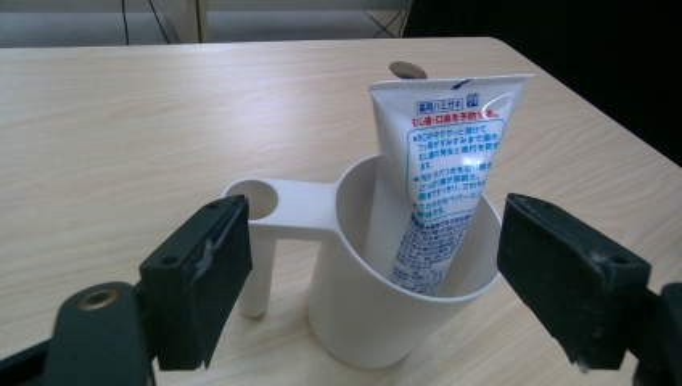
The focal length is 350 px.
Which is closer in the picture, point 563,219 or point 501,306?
point 563,219

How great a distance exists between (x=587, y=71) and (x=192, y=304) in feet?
3.575

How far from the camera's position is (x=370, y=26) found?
5.787ft

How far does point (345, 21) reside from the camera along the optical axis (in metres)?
1.680

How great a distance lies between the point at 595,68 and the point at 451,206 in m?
0.993

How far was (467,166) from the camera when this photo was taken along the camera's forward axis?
0.125m

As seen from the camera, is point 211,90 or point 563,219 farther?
point 211,90

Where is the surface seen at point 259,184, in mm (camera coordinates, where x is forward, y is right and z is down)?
(138, -32, -4)

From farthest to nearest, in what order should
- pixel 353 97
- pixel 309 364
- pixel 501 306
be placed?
pixel 353 97 > pixel 501 306 > pixel 309 364

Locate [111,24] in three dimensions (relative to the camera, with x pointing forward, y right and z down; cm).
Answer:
(113.8, -75.4, -55.4)

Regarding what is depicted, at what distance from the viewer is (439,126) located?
0.118 metres

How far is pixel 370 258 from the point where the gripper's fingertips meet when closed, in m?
0.054

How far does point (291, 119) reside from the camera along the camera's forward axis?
325 mm

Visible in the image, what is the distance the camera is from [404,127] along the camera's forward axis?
113 mm

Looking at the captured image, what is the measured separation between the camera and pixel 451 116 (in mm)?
119

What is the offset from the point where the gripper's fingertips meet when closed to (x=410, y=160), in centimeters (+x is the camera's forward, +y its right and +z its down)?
(0.2, 1.3, -1.8)

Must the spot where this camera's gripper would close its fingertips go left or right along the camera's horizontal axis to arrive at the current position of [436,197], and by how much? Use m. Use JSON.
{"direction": "right", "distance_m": 0.024}

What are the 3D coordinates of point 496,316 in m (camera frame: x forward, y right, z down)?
(0.232, 0.103, 0.082)

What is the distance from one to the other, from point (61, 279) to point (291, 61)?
29.7 centimetres

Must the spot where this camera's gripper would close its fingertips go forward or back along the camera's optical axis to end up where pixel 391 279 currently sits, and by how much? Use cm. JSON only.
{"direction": "forward", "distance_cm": 3.6}

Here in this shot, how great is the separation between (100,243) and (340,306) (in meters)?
0.156

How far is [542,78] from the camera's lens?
509 millimetres

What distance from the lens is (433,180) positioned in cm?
12.0

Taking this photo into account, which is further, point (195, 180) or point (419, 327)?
point (195, 180)

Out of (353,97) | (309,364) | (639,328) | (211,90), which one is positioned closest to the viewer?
(639,328)

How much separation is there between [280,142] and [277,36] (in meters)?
1.329

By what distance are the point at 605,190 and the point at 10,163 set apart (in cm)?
50.7
